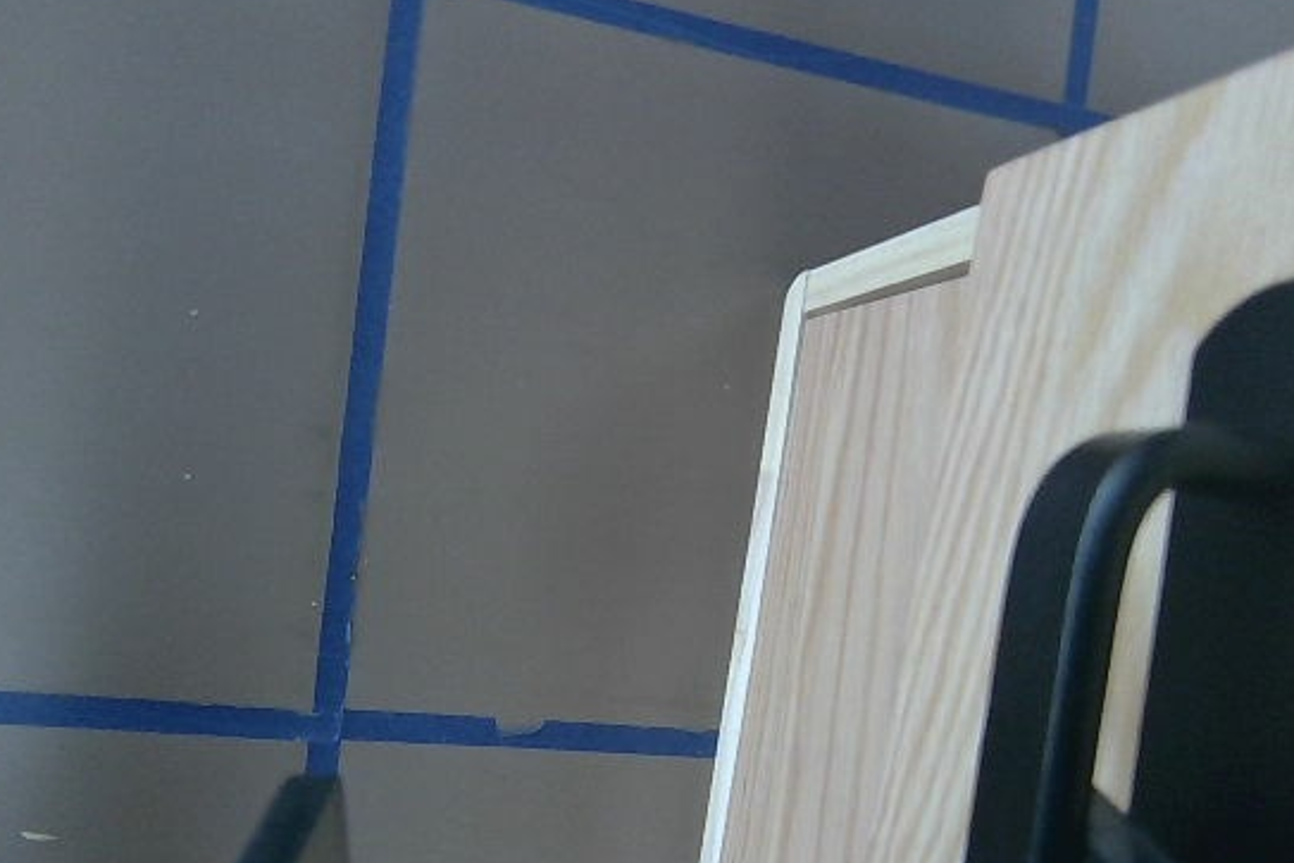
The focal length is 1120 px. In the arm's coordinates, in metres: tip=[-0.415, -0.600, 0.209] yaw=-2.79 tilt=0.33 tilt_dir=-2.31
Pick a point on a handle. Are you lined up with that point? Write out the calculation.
Handle: at (1023, 780)
Where the gripper would land: (465, 625)
Error right in the image ≈ 0.030 m
Error up in the image ≈ 0.011 m (measured parallel to the ground, though from here the point appears below the landing spot)
Image right, in the arm's axes = (cos(yaw), sin(yaw)) = (cos(-2.79), sin(-2.79)) = (-0.939, -0.344)
Image up, in the arm's axes = (-sin(yaw), cos(yaw)) = (0.344, -0.939)
Move = error right × image right + error up × image up = 0.030 × (-0.939, -0.344) + 0.011 × (0.344, -0.939) = (-0.024, -0.021) m
New position = tip + move = (-0.415, -0.600) + (-0.024, -0.021) = (-0.439, -0.621) m
Distance to move = √((-0.024)² + (-0.021)²) = 0.032 m
Lined up (within 0.02 m)? 0.032 ≥ 0.02, so no
